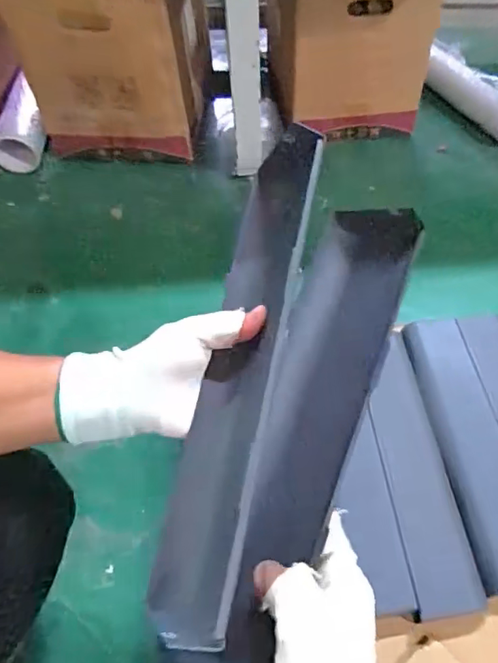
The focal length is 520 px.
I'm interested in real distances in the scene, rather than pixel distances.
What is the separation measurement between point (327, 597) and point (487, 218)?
934mm

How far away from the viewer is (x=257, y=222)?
40.42 inches

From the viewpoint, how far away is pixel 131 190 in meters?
1.080

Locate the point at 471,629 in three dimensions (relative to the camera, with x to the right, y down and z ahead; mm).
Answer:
(220, 286, 502)

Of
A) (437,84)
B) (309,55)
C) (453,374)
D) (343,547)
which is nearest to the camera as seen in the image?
(343,547)

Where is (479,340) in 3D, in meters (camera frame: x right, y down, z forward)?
(0.341, 0.009, 0.725)

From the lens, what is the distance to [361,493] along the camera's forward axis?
56.3cm

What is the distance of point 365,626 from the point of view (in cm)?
29.7

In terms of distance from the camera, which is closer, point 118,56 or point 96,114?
point 118,56

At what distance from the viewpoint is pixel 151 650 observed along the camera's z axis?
0.619 m

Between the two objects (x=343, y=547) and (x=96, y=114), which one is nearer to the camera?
(x=343, y=547)

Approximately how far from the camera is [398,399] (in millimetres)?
608

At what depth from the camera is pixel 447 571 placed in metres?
0.521

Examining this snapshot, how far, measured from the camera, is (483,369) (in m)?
0.737

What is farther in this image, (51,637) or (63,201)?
(63,201)

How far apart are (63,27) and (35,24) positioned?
5.3 centimetres

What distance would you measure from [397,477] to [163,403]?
12.81 inches

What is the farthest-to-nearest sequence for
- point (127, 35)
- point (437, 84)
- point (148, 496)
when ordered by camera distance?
point (437, 84)
point (127, 35)
point (148, 496)

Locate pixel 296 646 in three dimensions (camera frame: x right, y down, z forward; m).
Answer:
(0.027, 0.161, 0.280)

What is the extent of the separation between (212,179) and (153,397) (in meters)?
0.821

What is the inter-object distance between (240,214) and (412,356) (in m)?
0.526

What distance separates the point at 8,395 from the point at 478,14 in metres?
1.504

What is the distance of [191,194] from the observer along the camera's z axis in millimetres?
1066
